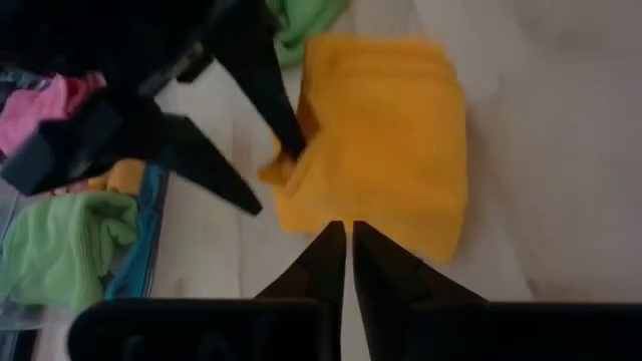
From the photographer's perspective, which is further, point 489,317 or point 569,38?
point 569,38

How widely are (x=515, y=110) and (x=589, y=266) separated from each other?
83mm

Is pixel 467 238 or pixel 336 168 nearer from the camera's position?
pixel 336 168

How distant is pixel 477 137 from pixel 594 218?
0.07 metres

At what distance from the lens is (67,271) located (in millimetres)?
294

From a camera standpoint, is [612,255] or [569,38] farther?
[569,38]

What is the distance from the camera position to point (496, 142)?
0.17 m

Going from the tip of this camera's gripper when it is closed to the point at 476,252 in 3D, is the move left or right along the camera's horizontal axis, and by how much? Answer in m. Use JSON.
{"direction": "right", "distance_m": 0.067}

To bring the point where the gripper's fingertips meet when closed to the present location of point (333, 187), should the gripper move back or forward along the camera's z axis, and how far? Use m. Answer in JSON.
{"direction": "forward", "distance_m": 0.031}

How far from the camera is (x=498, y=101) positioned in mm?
179

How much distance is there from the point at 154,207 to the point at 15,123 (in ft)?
0.55

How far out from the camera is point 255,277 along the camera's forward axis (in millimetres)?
239

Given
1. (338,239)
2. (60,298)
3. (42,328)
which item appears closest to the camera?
(338,239)

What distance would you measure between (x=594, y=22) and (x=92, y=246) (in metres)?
0.39

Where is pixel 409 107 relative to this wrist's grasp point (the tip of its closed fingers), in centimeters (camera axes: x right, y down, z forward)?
(2.9, -5.3, 3.6)

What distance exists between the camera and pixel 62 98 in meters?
0.28

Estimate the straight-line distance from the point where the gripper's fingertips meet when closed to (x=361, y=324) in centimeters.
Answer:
9.7

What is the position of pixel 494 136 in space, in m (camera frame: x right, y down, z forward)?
(0.092, -0.025, 0.174)

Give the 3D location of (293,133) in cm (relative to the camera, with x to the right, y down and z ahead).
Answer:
(-1.4, -2.4, 15.5)

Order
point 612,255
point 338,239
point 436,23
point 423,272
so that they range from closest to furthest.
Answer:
point 423,272
point 338,239
point 612,255
point 436,23

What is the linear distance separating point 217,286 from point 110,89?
0.17m

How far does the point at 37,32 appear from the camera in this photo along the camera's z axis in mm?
125

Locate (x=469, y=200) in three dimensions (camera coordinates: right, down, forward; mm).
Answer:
(78, 9, 171)

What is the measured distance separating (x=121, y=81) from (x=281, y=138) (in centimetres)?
7.5

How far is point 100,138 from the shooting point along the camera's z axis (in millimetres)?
147

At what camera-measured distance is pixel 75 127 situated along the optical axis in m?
0.15

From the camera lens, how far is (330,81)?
0.479ft
